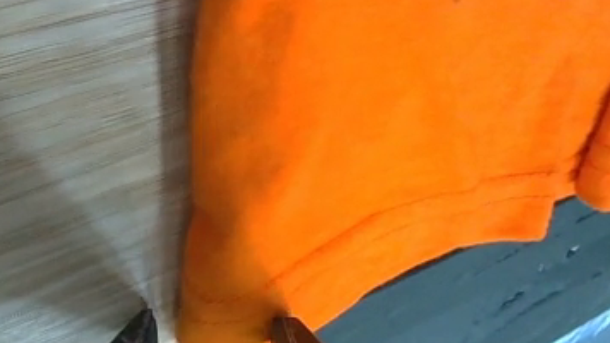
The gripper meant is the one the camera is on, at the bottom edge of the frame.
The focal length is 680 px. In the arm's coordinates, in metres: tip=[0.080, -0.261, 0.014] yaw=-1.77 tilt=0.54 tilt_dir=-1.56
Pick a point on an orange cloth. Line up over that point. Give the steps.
Orange cloth: pixel (463, 28)
Spot straight below the gripper: (216, 327)
Gap right in the image ≈ 0.060 m
Gap up in the image ≈ 0.055 m
Image right, in the arm's axes = (cos(yaw), sin(yaw)) = (cos(-1.77), sin(-1.77)) = (-0.198, -0.980)
Image up, in the arm's axes = (-sin(yaw), cos(yaw)) = (0.980, -0.198)
Move = gap right × image right + gap up × image up = 0.060 × (-0.198, -0.980) + 0.055 × (0.980, -0.198) = (0.042, -0.070) m
Target = tip + move = (0.080, -0.261) + (0.042, -0.070) = (0.122, -0.331) m
Distance to move = √(0.042² + (-0.070)²) = 0.082 m
Lined up before the move (within 0.02 m)? 0.082 ≥ 0.02, so no
